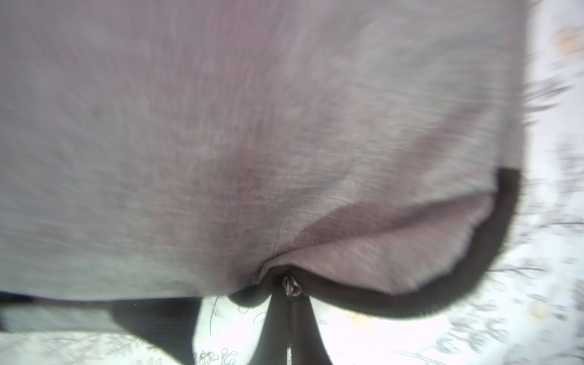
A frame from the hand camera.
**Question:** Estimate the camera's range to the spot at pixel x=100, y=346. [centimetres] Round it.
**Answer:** 13

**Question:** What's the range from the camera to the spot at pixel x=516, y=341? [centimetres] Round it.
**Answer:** 11

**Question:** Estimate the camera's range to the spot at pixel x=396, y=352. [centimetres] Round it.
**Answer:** 12

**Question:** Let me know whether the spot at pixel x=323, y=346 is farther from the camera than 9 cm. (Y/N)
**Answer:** N.

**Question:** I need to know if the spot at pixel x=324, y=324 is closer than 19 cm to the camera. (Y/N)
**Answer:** Y.

